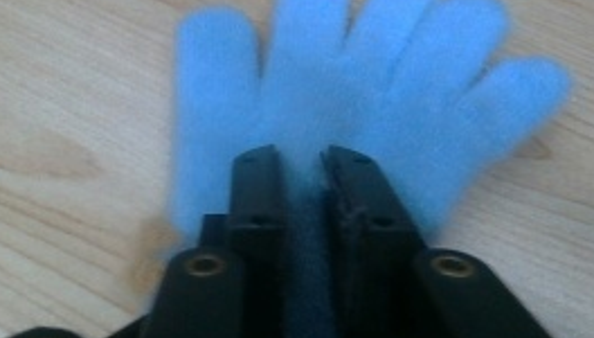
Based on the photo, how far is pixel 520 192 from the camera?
0.123 metres

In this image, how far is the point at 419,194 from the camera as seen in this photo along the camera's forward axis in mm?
100

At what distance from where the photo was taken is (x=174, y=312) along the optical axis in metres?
0.060

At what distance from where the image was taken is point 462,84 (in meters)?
0.111

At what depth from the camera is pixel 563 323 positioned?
112 millimetres

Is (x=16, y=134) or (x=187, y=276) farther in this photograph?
(x=16, y=134)

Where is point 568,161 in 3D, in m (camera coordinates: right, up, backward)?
(0.067, 0.002, -0.128)

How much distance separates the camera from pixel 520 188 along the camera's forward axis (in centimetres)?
12.4

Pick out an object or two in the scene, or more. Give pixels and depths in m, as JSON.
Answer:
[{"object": "fluffy blue glove", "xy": [361, 79], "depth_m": 0.112}]

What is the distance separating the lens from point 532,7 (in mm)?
147

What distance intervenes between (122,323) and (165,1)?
89 mm

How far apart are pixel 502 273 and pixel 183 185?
0.243ft

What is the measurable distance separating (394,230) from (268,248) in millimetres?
19

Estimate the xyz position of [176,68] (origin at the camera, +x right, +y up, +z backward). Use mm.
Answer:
(-30, 25, -120)

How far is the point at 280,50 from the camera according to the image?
0.377ft

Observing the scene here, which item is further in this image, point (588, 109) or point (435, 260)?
point (588, 109)

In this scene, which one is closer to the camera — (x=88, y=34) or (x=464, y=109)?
(x=464, y=109)
